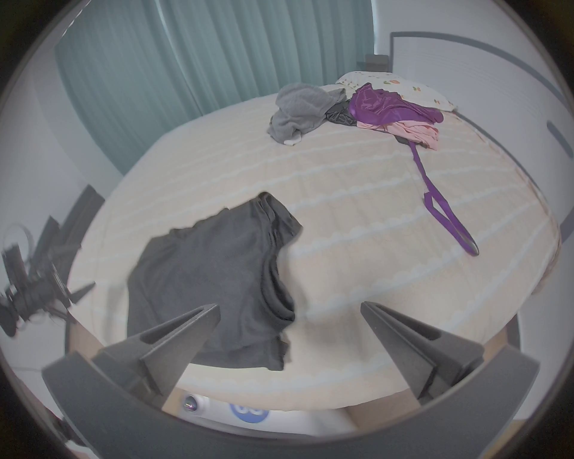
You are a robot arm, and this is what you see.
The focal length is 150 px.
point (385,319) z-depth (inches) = 2.5
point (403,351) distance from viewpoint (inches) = 1.8
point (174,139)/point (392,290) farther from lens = point (174,139)
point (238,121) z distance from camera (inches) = 23.2
